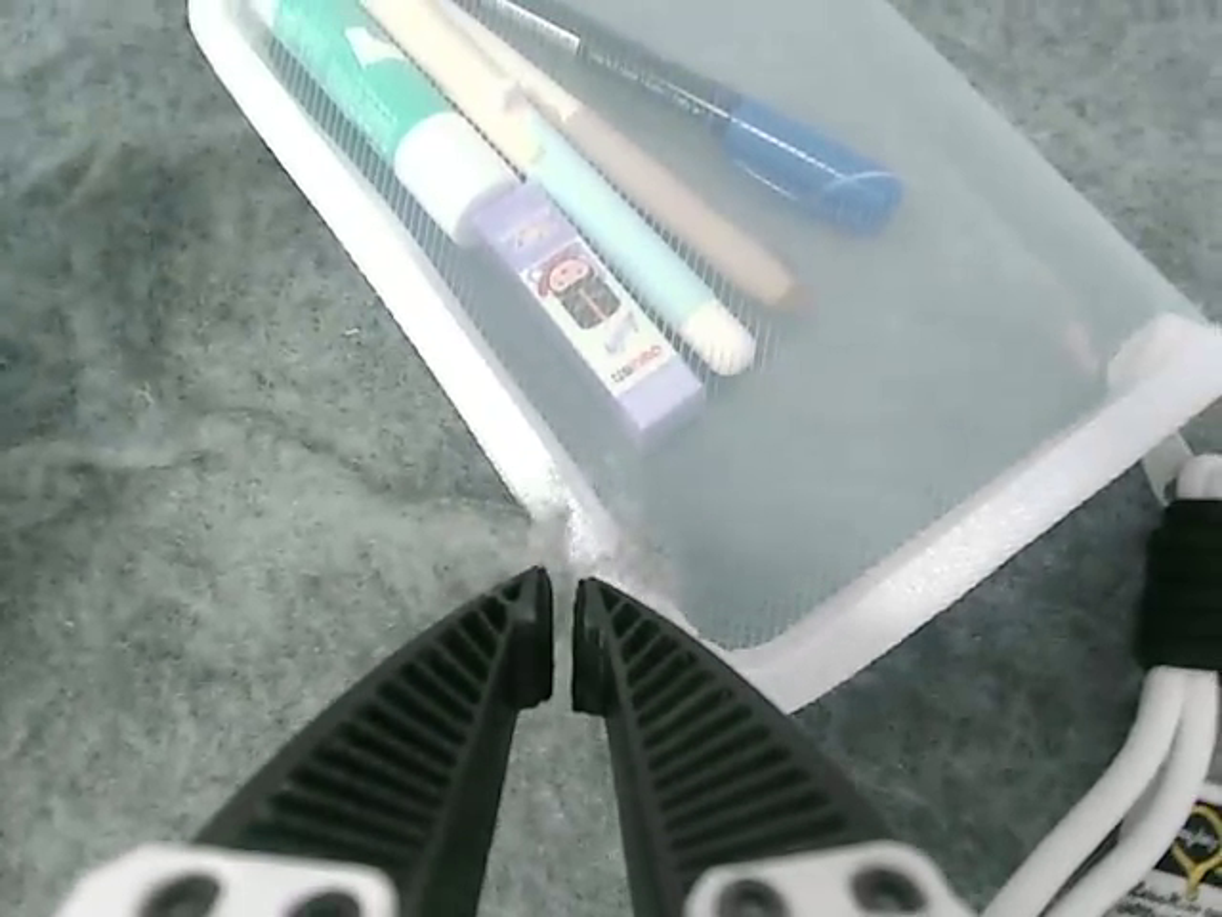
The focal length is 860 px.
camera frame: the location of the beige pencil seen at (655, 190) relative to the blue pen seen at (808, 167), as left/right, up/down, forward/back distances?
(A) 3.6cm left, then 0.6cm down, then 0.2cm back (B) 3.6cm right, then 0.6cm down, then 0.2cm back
(A) 3.6cm left, then 0.6cm down, then 0.2cm back
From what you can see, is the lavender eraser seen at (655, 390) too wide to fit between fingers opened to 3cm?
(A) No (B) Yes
(A) No
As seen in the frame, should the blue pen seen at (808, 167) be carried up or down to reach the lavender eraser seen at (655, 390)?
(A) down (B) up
(A) down
